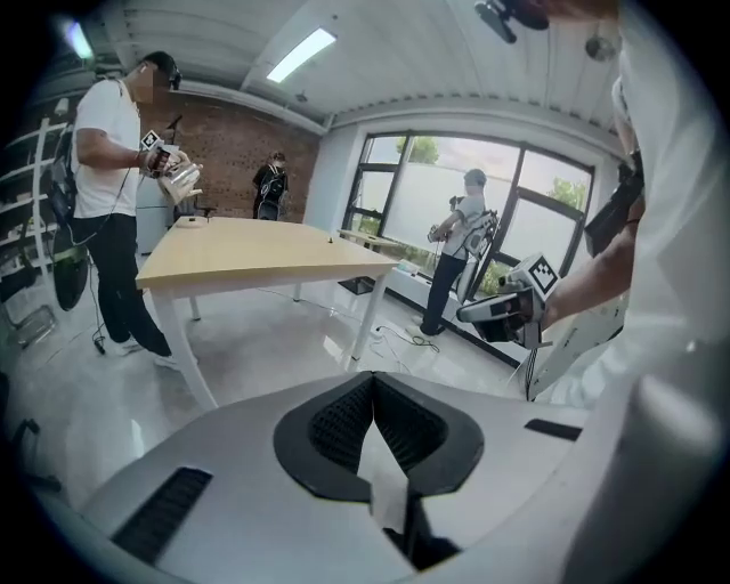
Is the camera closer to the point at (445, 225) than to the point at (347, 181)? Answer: yes
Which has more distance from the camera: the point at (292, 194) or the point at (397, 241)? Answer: The point at (292, 194), it's more distant.
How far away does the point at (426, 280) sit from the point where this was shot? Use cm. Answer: Somewhere near 222 centimeters.
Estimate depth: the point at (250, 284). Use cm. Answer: Close to 38 centimeters.
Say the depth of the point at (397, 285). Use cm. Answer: It's 230 centimeters away.
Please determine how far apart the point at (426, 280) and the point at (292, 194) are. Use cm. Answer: About 303 centimeters, straight-line.
